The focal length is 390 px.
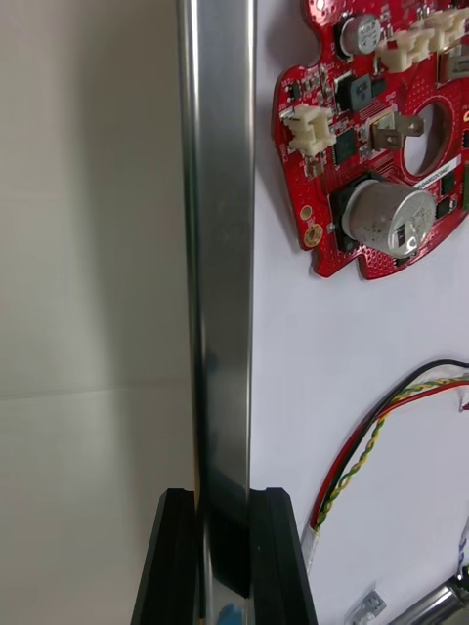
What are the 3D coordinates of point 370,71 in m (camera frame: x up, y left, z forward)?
(0.076, -0.046, 0.121)

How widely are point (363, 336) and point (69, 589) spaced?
0.165 meters

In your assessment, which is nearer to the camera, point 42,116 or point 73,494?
point 42,116

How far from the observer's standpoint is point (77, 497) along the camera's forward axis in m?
0.147

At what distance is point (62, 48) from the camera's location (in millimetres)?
98

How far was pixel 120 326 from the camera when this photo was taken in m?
0.129

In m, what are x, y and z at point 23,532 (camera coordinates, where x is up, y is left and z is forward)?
(-0.084, 0.077, 0.146)

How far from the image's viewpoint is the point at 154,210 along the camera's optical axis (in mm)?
119

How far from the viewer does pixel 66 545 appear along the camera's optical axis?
154 millimetres

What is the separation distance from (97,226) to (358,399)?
0.434 feet

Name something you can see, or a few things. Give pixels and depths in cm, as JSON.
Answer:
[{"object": "round red circuit board", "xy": [376, 175], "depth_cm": 13.5}]

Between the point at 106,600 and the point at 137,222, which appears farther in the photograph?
the point at 106,600

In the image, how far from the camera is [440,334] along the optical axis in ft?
0.581

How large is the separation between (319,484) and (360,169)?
145 mm

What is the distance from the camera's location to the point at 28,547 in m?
0.149

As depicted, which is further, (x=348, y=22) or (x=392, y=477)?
(x=392, y=477)

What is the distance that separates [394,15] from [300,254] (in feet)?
0.256

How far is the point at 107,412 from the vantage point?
0.454 feet
